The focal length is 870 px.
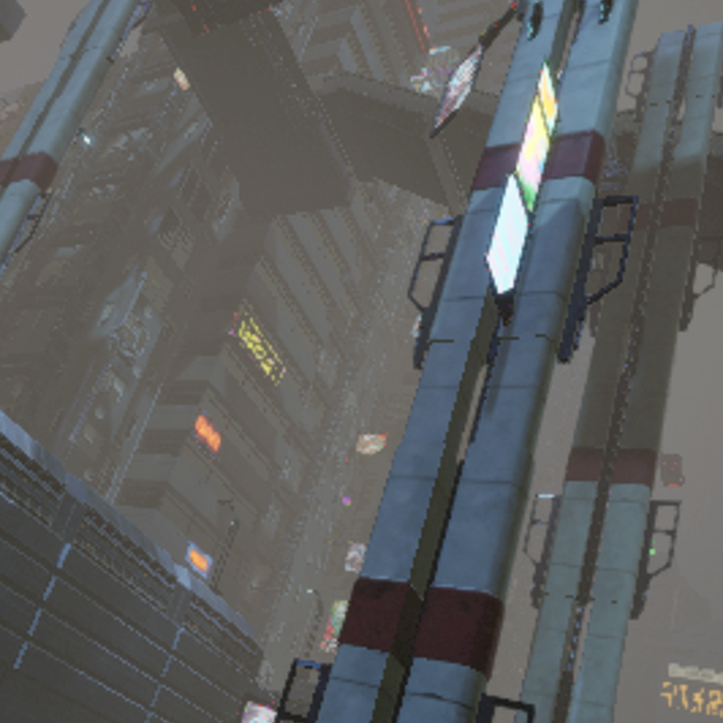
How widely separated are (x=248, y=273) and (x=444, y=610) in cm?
3740

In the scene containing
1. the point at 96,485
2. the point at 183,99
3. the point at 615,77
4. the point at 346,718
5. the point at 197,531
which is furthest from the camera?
the point at 183,99

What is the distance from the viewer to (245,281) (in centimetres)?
4776

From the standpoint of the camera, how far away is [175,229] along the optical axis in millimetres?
44772

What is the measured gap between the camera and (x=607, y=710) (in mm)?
21099

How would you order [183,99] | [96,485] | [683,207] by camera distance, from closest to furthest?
1. [683,207]
2. [96,485]
3. [183,99]

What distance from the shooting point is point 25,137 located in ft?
87.1

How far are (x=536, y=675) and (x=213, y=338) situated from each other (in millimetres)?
28963

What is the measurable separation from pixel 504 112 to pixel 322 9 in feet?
156

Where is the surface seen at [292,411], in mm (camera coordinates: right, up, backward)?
(-4263, -3152, -51795)

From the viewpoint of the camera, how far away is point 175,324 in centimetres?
4682

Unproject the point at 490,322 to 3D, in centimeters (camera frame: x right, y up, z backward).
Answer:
(212, 56, -1607)

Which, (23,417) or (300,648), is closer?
(23,417)

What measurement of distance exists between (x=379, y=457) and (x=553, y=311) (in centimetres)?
5734

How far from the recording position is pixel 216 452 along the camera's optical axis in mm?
44575

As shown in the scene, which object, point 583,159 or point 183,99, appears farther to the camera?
point 183,99

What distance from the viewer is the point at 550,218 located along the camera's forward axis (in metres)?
16.3

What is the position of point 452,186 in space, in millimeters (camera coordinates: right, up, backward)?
(3687, 7449, -42120)

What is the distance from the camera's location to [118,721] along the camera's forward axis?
76.2 feet

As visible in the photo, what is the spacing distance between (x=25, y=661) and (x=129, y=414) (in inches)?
925

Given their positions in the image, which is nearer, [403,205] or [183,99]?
[183,99]

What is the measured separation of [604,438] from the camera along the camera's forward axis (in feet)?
84.4

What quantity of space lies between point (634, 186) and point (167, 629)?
67.5 ft
